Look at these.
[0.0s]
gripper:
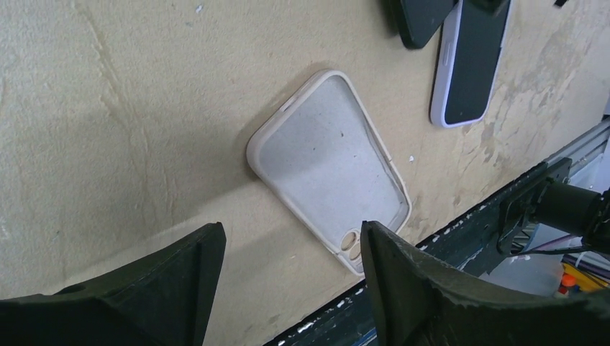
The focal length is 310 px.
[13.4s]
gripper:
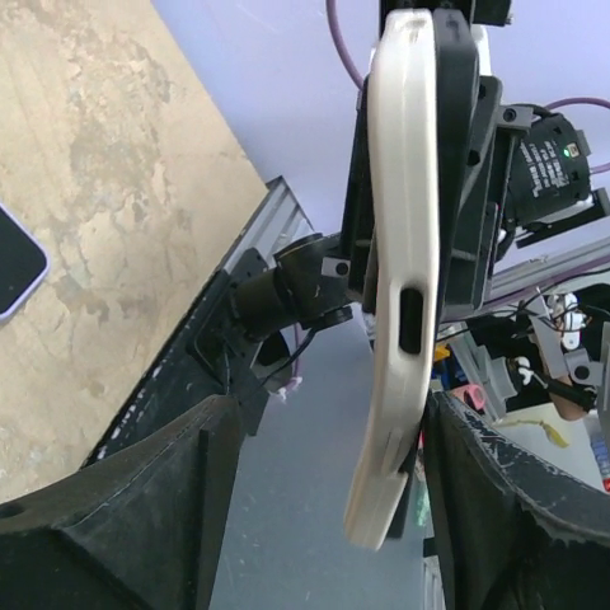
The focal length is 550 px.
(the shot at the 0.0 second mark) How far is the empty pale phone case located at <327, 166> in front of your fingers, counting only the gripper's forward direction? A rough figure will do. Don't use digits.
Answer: six centimetres
